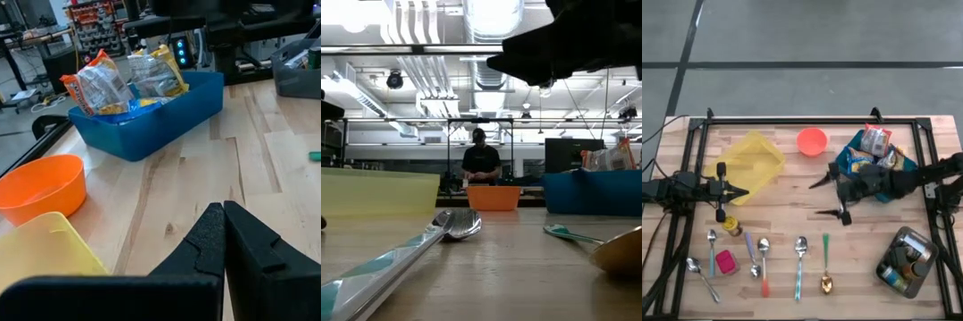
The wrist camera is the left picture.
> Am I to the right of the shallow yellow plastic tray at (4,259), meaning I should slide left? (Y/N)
Y.
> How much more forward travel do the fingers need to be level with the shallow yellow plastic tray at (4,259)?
Approximately 10.3 centimetres.
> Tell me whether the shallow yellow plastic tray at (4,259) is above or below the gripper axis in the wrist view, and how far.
I'd say 10.3 centimetres down.
